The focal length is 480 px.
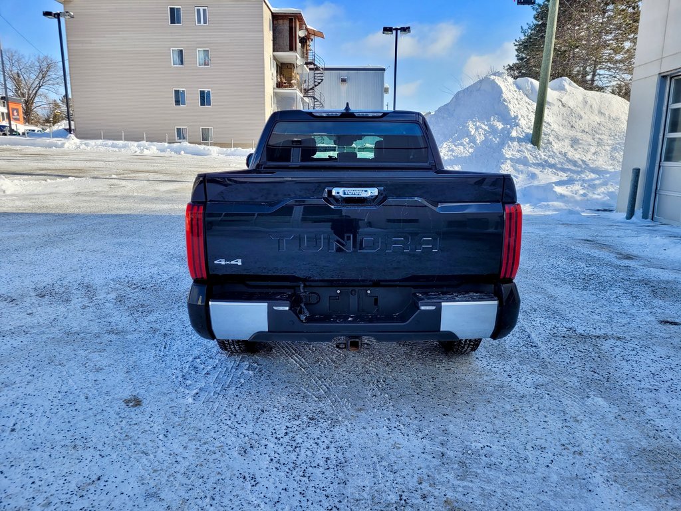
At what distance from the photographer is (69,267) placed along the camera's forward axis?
6102 millimetres

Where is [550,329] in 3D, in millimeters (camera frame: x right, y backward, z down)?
(1931, -4406, 676)

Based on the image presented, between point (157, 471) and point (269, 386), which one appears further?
point (269, 386)

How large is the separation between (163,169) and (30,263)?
14.3m

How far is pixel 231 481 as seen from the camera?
2.35 metres

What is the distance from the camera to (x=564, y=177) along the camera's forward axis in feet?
55.2

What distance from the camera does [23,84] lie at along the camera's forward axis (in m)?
72.4

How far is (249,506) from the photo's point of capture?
7.16 ft

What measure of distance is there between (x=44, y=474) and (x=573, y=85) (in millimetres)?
28579

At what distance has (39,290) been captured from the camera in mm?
5211

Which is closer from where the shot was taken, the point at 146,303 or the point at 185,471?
the point at 185,471

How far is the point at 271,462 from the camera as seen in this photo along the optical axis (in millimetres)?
2496

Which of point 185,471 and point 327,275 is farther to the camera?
point 327,275

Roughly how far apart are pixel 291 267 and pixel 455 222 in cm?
100

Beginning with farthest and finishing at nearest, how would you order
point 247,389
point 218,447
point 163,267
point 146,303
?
point 163,267 > point 146,303 > point 247,389 > point 218,447

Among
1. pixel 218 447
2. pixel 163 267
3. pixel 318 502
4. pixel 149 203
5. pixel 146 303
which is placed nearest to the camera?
pixel 318 502

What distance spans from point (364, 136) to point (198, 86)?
36632 mm

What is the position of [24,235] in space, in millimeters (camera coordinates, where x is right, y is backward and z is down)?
(-5103, -7727, -327)

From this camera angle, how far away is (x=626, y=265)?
670 centimetres

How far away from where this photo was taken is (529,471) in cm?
245

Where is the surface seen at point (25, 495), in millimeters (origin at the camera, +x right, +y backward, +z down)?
(-1462, -2223, 1113)

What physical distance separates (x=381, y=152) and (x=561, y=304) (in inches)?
99.4

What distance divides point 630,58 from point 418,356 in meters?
38.4
